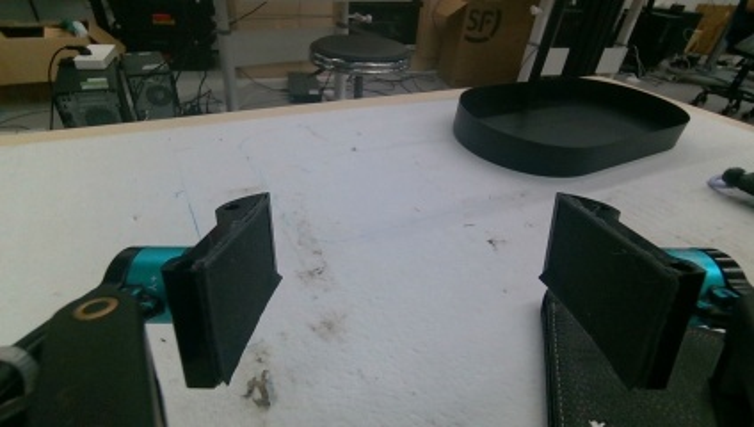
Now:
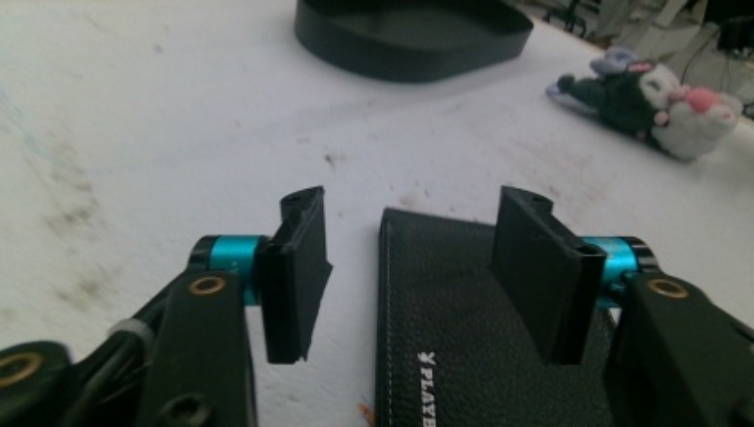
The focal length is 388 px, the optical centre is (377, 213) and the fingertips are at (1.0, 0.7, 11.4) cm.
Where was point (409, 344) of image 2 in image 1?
[580, 410]
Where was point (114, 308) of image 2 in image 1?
[344, 342]
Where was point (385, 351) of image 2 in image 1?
[556, 412]
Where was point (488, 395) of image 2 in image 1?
out of view
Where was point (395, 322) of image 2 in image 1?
[565, 389]
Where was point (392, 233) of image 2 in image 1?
[555, 310]
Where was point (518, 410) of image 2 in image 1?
out of view
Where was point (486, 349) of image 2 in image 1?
out of view
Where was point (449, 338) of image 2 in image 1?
[618, 413]
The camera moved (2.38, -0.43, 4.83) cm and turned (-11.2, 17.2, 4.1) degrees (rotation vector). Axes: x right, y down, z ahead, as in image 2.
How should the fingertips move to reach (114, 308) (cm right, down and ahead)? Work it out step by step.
Same point in image 1: (344, 342)
Lens distortion: small
With the camera's turn undone = (344, 342) rotated by (11.2, -17.2, -4.1) degrees = (231, 274)
Parallax in x = 231 − 114 = 117 px
Pixels from centre = 231 − 377 = -146 px
Depth = (focal length × move right − pixels from centre × move ahead) / parallax = (388 × 2.38 − (-146) × 4.83) / 117 = (923.44 − (-705.18)) / 117 = 1628.62 / 117 = 13.9 cm
Right of the camera = (x − centre x) × depth / focal length = (114 − 377) × 13.9 / 388 = -9.4 cm
Down from the camera = (y − centre y) × depth / focal length = (308 − 213) × 13.9 / 388 = 3.4 cm
From the fingertips = (right, down, depth) − fingertips = (-9.4, 3.4, 13.9) − (1.0, 0.7, 11.4) = (-10.4, 2.7, 2.5) cm
Between the fingers? no
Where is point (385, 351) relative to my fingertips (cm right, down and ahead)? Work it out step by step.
Same point in image 1: (556, 412)
Lens distortion: small
With the camera's turn undone = (556, 412) rotated by (11.2, -17.2, -4.1) degrees = (430, 304)
Parallax in y = 304 − 351 = -47 px
Pixels from centre = 304 − 213 = 91 px
Depth = (focal length × move down − pixels from centre × move ahead) / parallax = (388 × (-0.43) − 91 × 4.83) / (-47) = (-166.84 − 439.53) / (-47) = -606.37 / (-47) = 12.9 cm
Right of the camera = (x − centre x) × depth / focal length = (385 − 377) × 12.9 / 388 = 0.3 cm
Down from the camera = (y − centre y) × depth / focal length = (351 − 213) × 12.9 / 388 = 4.6 cm
From the fingertips = (right, down, depth) − fingertips = (0.3, 4.6, 12.9) − (1.0, 0.7, 11.4) = (-0.7, 3.9, 1.5) cm
Between the fingers? no
